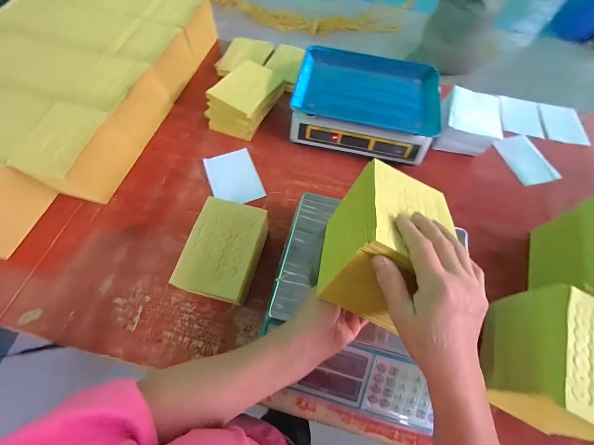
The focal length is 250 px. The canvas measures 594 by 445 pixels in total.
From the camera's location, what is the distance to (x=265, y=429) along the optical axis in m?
0.393

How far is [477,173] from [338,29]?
2.256 metres

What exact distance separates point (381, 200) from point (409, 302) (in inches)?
4.67

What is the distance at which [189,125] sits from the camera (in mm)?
659

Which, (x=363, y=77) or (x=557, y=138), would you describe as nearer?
(x=363, y=77)

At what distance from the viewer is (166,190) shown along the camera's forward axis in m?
0.576

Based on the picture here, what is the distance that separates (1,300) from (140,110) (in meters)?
0.445

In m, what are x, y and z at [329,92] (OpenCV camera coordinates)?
(0.075, -0.298, 0.582)

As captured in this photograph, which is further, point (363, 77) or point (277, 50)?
point (277, 50)

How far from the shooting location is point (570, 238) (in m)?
0.457

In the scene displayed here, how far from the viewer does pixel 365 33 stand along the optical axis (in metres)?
2.184

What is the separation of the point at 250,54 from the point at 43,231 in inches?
27.00

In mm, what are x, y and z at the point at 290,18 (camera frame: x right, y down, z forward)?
(-58, -1789, 2235)

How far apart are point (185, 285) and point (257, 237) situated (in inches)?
5.23

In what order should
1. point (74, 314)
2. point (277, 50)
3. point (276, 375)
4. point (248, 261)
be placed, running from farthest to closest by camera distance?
point (277, 50) > point (74, 314) > point (248, 261) > point (276, 375)

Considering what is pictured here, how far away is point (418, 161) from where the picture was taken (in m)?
0.596

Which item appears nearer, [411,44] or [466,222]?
[466,222]

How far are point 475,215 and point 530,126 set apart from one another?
14.28 inches

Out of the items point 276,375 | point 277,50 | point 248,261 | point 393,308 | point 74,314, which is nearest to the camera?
point 393,308

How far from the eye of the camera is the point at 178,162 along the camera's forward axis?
0.604m

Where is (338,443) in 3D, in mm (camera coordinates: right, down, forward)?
(187, 993, 1145)

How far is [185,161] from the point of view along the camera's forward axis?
60.9 cm

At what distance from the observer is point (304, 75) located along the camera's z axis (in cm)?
57.8
